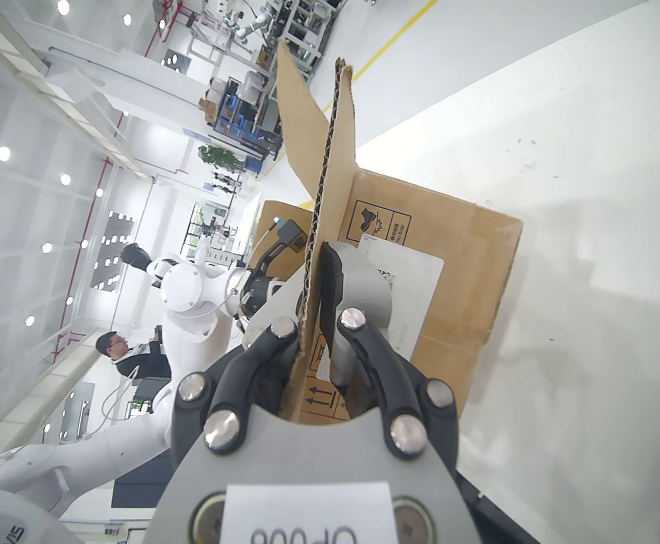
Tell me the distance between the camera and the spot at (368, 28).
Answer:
99.2 in
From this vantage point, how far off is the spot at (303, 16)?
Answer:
154.3 in
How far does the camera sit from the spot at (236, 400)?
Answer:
2.5 in
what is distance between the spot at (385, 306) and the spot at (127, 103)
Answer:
267.4 in
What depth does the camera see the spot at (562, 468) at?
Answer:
8.1 in
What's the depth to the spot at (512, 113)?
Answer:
13.5 in
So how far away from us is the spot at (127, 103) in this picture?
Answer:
183.8 in
